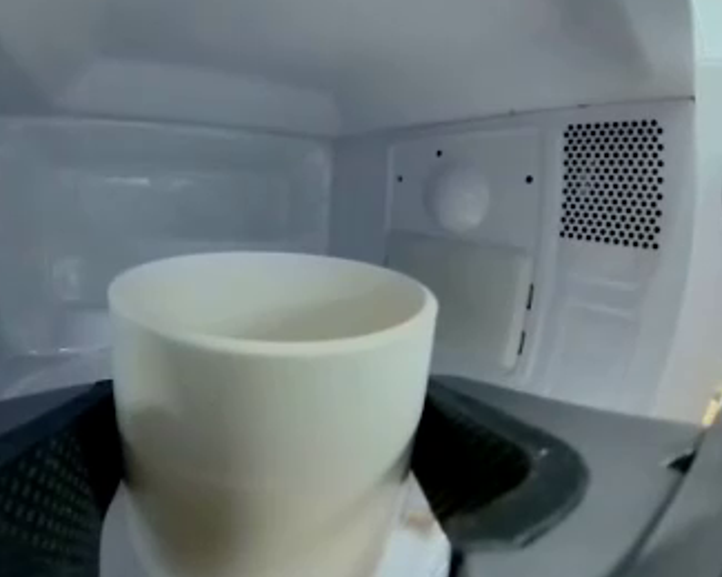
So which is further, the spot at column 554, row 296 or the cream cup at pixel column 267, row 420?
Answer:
My answer is the spot at column 554, row 296.
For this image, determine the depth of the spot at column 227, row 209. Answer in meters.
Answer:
0.256 meters or so.
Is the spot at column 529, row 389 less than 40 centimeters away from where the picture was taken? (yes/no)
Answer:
yes
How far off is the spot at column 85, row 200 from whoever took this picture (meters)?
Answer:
Depth: 0.181 meters.
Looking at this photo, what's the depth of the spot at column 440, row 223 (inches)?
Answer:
9.0 inches.
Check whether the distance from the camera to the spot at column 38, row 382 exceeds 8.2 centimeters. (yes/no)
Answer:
yes
